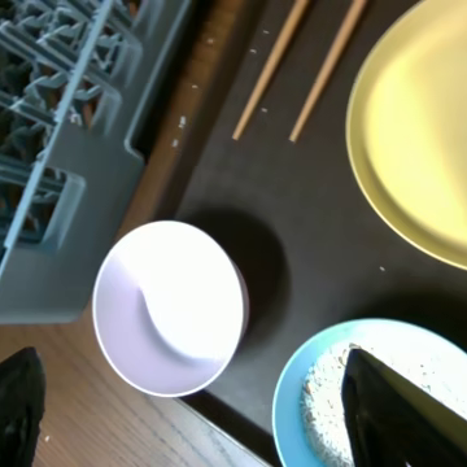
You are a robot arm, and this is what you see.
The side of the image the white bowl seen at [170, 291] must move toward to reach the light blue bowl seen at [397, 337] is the right.
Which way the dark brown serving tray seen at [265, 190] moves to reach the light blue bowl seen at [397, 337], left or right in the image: right.
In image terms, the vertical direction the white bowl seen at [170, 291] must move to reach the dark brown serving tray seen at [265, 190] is up.
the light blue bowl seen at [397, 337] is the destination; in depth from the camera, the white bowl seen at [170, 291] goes closer
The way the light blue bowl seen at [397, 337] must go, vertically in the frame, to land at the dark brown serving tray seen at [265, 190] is up.
